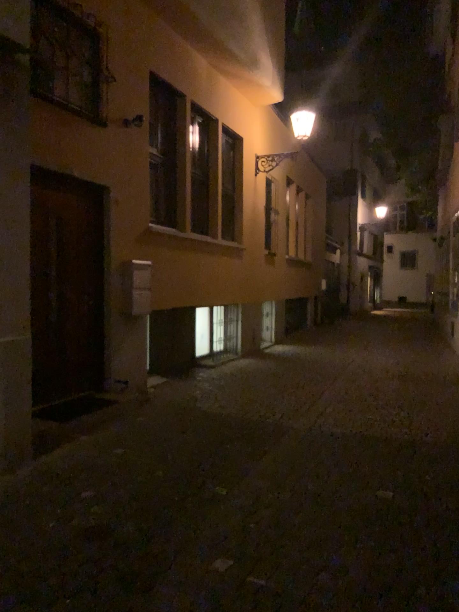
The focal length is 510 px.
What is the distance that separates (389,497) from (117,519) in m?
1.85

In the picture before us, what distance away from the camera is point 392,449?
14.9 feet

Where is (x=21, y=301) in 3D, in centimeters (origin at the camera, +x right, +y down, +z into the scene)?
(-159, 1, 394)

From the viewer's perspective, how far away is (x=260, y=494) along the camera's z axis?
3627mm

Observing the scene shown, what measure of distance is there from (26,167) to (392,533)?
3.59m

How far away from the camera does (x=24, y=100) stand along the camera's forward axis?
3.72 metres

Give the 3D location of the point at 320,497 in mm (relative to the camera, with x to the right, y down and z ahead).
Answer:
(641, 1382, 3582)

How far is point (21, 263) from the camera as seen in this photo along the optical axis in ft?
12.8

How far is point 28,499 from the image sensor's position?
11.0ft

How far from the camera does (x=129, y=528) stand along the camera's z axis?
3094 millimetres

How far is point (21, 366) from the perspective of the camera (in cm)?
389

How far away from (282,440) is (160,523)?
1.89 meters

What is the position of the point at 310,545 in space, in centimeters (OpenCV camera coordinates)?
(47, 141, 295)

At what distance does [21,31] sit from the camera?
3859mm

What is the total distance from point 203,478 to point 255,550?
3.43 feet

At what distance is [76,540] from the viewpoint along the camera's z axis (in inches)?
115
